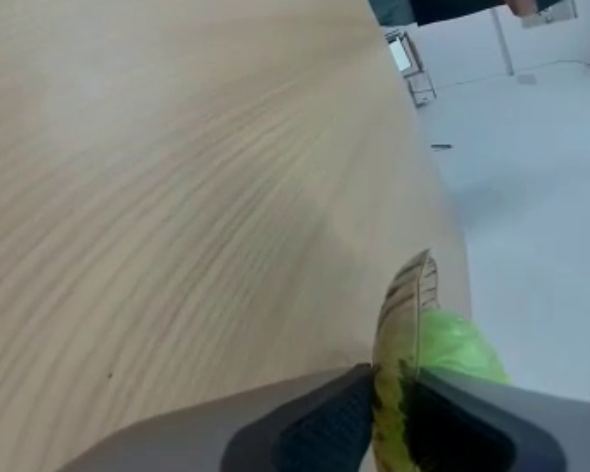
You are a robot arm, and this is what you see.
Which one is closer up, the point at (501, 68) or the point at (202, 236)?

the point at (202, 236)

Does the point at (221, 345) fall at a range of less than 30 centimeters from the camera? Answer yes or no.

yes

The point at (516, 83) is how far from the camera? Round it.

approximately 149 centimeters

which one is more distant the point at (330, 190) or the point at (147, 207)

the point at (330, 190)

